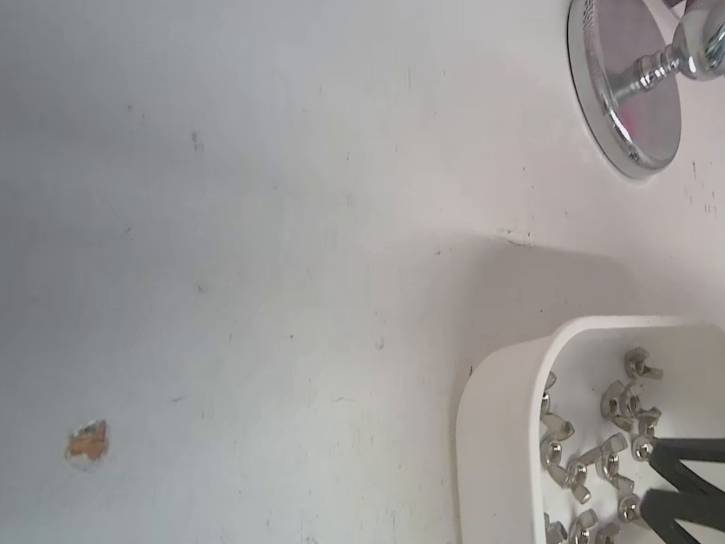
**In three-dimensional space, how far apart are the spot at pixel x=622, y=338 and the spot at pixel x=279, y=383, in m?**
0.235 metres

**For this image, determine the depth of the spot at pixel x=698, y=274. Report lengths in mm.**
Somewhere near 405 millimetres.

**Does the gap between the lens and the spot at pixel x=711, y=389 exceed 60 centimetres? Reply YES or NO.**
NO

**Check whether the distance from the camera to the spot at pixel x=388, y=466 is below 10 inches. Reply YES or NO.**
YES

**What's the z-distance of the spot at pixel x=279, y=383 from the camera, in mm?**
197 millimetres, roughly.

